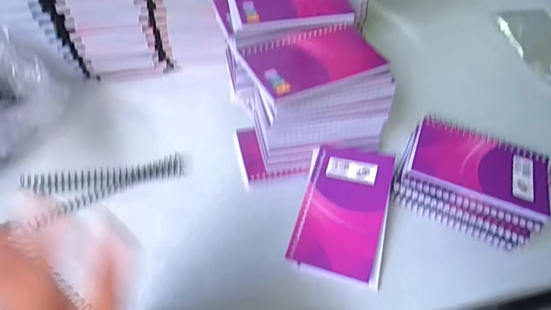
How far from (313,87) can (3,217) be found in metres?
0.321

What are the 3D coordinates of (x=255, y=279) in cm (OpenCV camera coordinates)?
(-1.8, 11.6, 33.7)

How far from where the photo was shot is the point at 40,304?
160 mm

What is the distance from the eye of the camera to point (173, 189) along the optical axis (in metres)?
0.393

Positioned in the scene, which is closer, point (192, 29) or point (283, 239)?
point (283, 239)

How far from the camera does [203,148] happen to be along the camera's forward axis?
42.5 centimetres

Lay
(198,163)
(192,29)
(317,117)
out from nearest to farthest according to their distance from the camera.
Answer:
(317,117), (198,163), (192,29)

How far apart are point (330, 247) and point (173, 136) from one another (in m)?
0.225

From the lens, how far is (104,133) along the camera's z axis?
426 mm

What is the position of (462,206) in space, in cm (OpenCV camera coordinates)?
(18.3, 5.1, 35.4)

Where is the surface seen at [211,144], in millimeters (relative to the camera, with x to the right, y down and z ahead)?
(-75, -12, 428)

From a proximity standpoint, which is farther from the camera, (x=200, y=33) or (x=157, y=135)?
(x=200, y=33)

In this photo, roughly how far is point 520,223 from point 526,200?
2.5cm

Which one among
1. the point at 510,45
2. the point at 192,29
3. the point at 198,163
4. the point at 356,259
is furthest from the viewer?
the point at 510,45

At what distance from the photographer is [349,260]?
0.336 m

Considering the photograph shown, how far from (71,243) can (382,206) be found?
0.300 m

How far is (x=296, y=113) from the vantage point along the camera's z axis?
1.180 feet

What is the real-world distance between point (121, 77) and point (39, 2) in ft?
0.428

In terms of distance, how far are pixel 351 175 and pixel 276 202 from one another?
3.22 inches

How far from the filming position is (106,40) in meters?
0.437

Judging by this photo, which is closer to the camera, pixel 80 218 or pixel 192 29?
pixel 80 218

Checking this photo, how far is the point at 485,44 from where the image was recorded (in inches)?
24.61

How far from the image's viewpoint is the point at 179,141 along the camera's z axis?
0.431 m
